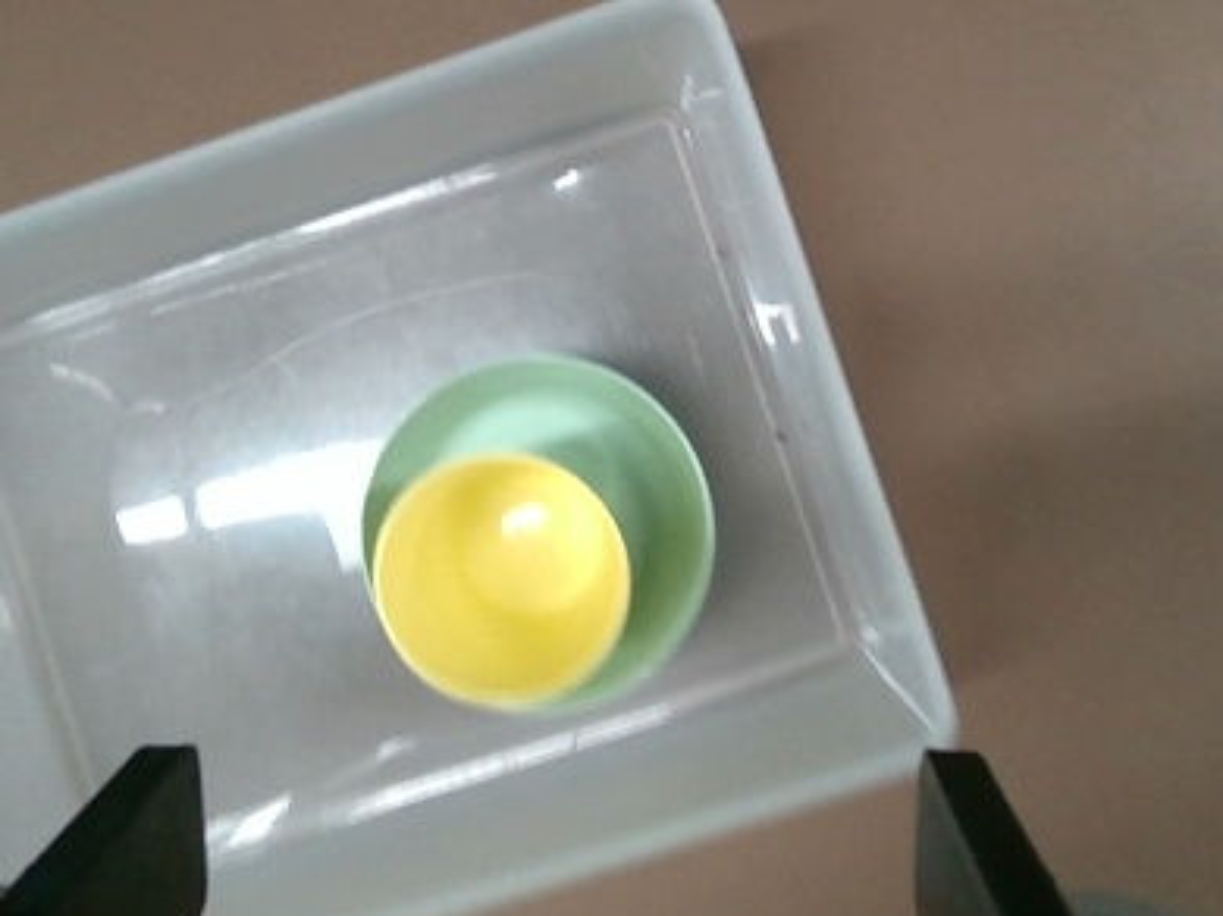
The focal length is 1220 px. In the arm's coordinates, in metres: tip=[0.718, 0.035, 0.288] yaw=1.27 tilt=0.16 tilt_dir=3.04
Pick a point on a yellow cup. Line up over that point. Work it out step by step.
Yellow cup: pixel (497, 569)
Going straight down, the gripper lands at: (626, 616)
Offset right in the picture ~ -0.041 m
Offset up in the picture ~ 0.014 m
Picture right, in the arm's axes = (cos(yaw), sin(yaw)) = (cos(1.27), sin(1.27)) = (0.296, 0.955)
Picture up, in the arm's axes = (-sin(yaw), cos(yaw)) = (-0.955, 0.296)
Move = offset right * picture right + offset up * picture up = -0.041 * (0.296, 0.955) + 0.014 * (-0.955, 0.296) = (-0.026, -0.035) m
Goal = tip + move = (0.718, 0.035) + (-0.026, -0.035) = (0.692, 0.000) m
Distance to move = sqrt((-0.026)**2 + (-0.035)**2) = 0.044 m
Lined up before the move (within 0.02 m)? 0.044 >= 0.02, so no
